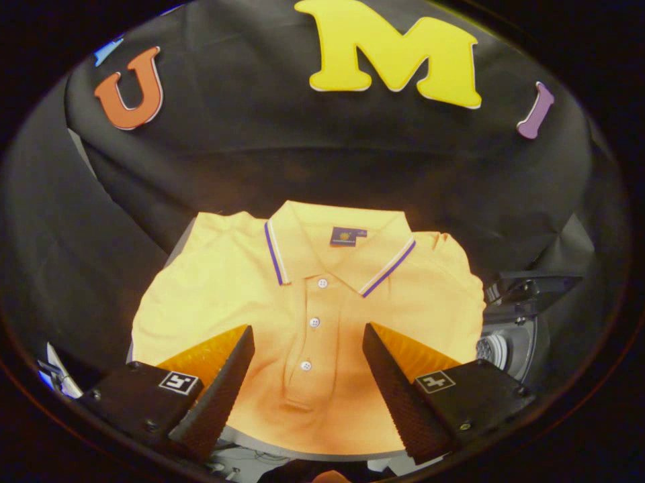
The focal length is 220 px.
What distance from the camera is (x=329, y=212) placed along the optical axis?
0.757 ft

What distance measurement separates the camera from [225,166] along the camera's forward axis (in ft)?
1.701

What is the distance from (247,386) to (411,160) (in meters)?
0.581

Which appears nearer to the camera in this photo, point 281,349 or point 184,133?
point 281,349

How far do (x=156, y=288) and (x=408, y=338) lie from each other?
244mm

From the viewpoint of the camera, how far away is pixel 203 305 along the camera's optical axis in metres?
0.172

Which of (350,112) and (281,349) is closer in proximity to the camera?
(281,349)

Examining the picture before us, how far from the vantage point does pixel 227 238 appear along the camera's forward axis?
225mm

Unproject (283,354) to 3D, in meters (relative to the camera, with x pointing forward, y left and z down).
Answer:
(0.147, 0.030, 0.103)

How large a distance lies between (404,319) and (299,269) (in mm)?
108

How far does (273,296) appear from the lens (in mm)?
180

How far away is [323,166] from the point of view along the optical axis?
51.6cm

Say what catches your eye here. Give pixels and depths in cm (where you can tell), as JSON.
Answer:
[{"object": "washing machine", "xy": [507, 336]}, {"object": "folded yellow polo shirt", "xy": [309, 295], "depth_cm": 17.9}]

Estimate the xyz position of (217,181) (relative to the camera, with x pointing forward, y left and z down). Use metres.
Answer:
(0.566, 0.310, -0.207)

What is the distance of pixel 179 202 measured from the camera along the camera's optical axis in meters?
0.645

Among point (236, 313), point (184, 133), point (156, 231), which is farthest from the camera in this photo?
point (156, 231)

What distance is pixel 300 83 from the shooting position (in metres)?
0.311

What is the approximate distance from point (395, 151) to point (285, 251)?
419 millimetres
